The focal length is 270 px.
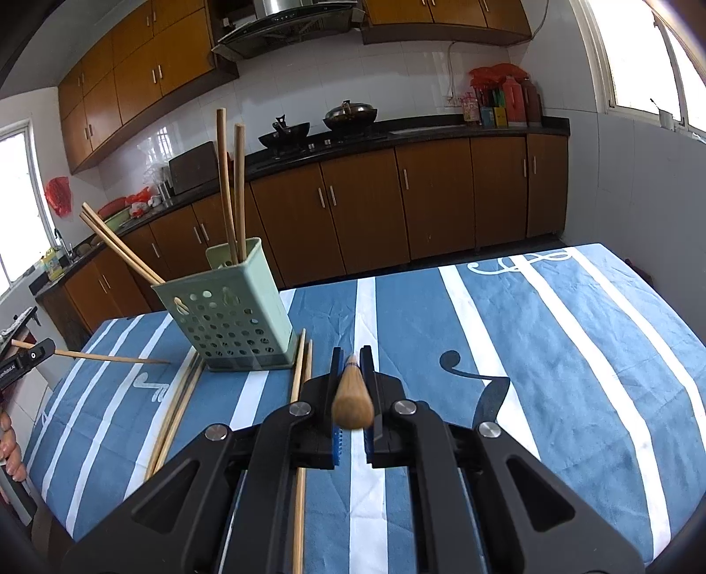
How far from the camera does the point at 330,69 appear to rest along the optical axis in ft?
4.536

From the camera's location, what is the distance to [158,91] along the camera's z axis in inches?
40.56

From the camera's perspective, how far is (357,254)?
152.2 cm

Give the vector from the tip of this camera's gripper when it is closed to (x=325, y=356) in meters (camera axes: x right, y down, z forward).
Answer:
(-0.033, 0.044, 0.181)

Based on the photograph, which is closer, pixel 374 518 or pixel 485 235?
pixel 374 518

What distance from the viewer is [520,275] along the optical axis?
0.361m

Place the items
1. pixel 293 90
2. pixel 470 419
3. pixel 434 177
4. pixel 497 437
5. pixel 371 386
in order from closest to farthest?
pixel 497 437, pixel 371 386, pixel 470 419, pixel 434 177, pixel 293 90

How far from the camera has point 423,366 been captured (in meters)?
0.272

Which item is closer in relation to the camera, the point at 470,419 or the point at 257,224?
the point at 470,419

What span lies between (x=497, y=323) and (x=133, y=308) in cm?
209.5

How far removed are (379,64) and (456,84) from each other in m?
0.557

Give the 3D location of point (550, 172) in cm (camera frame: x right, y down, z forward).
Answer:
(120.3, -69.6, 123.3)

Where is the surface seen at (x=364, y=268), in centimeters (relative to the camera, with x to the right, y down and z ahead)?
(6.6, -10.6, 157.9)

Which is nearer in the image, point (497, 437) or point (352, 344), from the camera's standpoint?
point (497, 437)

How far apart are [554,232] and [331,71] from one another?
6.082ft

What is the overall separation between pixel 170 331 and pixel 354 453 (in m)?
0.401

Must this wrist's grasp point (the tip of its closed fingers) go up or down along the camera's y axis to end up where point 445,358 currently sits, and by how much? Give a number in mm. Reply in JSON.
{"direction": "down", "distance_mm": 40}

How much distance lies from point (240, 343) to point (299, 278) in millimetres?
1324

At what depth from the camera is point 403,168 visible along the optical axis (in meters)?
1.262

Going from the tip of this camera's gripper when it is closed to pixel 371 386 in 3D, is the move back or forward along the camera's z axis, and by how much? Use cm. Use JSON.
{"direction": "back", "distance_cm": 3.8}

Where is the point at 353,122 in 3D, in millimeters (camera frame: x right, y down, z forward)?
(2, -900, 1296)

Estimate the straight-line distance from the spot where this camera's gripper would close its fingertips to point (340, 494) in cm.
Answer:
13.7

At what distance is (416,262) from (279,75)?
1.569 meters

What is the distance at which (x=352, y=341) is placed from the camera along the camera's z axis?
0.324 meters

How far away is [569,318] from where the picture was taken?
10.45 inches

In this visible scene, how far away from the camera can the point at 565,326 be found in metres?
0.257

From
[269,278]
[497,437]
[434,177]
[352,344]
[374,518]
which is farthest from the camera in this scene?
[434,177]
